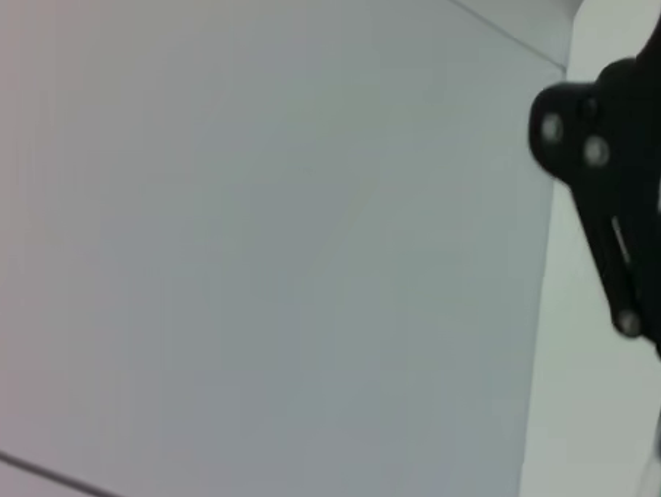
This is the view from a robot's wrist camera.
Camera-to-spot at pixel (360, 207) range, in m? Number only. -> 0.470
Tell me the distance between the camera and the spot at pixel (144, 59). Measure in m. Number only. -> 0.442
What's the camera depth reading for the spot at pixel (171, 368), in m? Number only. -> 0.387
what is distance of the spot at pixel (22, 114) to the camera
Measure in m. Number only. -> 0.400
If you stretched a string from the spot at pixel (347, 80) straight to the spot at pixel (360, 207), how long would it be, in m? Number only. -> 0.079
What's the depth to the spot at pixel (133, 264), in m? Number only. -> 0.397
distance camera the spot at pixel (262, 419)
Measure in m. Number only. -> 0.398
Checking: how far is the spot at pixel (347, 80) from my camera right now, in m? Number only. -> 0.500
